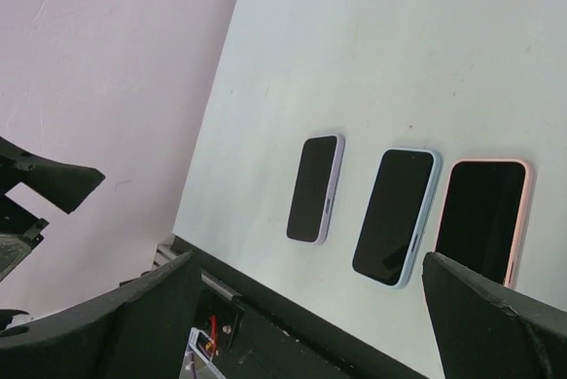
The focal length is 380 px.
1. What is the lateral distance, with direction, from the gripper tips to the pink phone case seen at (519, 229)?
Right 0.175 meters.
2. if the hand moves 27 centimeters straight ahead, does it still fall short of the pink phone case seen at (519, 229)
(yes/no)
No.
